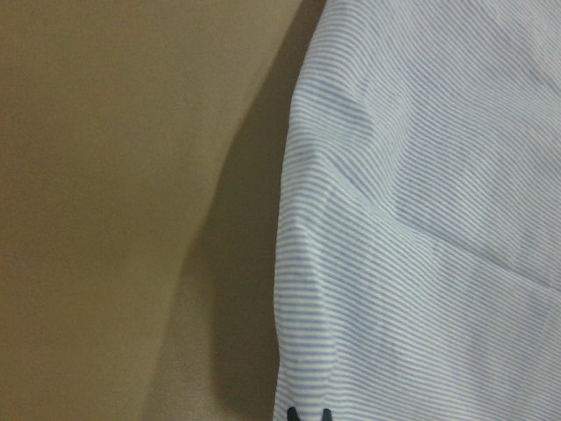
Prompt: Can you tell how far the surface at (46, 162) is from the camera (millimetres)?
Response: Approximately 153 mm.

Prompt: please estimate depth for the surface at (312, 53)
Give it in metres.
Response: 0.178 m.

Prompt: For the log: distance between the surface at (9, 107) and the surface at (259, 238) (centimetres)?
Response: About 10.8 cm, straight-line.

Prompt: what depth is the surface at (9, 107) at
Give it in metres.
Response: That's 0.147 m.

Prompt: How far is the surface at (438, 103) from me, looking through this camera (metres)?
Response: Roughly 0.209 m from the viewpoint.

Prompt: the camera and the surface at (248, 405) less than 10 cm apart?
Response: nope

